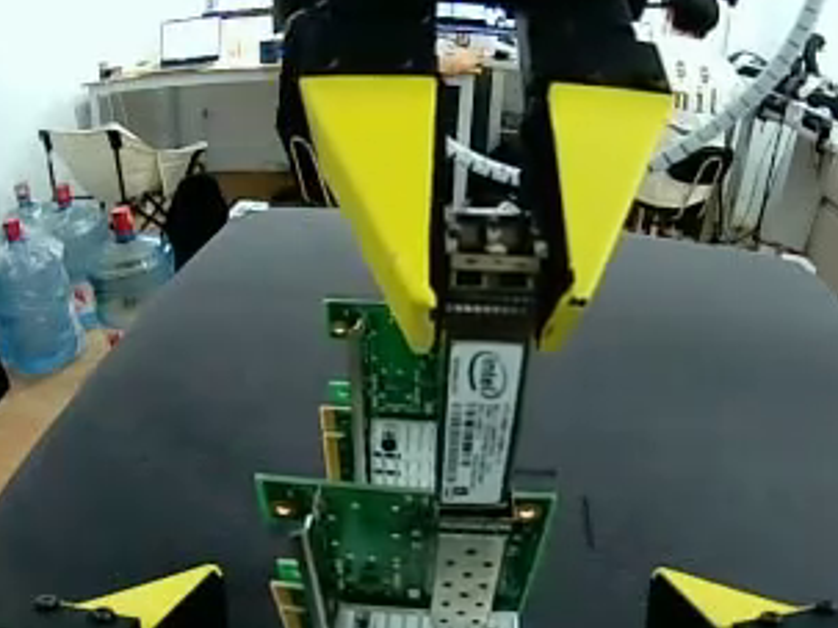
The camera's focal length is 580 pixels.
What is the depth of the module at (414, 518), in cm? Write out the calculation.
True size ≈ 6.8 cm
Opposite edges: (258, 477), (541, 553)
Size in pixels = √((541 - 258)² + (553 - 477)²) = 293 px
Distance from the camera = focal length · true size / size in pixels = 580 · 6.8 / 293 = 13.5 cm
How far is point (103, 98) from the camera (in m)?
2.232
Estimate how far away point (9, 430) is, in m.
1.336
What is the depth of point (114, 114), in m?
2.356
